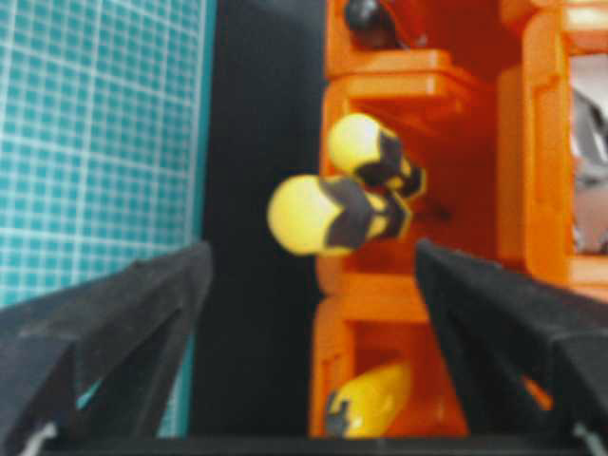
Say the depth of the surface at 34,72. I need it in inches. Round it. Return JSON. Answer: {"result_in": 13}
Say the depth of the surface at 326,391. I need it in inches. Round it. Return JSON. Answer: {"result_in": 11}
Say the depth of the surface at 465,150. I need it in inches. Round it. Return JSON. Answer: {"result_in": 15}
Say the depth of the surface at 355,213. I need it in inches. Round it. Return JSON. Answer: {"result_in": 9}
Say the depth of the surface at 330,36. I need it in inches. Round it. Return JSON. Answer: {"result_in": 12}
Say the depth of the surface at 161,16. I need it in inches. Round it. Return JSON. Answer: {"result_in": 16}
